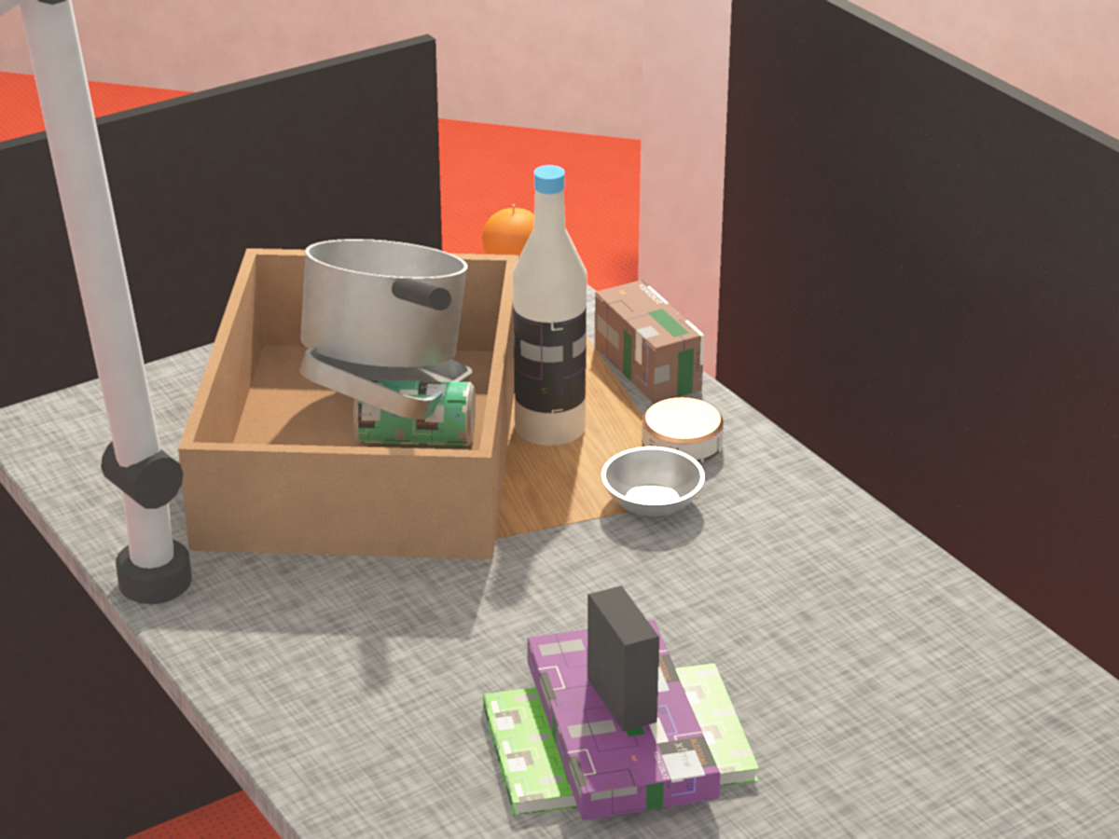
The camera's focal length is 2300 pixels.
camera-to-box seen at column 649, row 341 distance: 2.47 meters
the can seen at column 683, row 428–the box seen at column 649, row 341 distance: 0.13 meters
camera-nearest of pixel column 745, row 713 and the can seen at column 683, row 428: Pixel column 745, row 713
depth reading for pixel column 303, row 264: 2.53 meters
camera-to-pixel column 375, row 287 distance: 2.34 meters
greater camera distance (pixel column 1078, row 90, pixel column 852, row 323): Pixel column 1078, row 90
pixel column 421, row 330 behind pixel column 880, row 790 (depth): 0.39 meters
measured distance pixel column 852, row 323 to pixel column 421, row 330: 0.66 meters
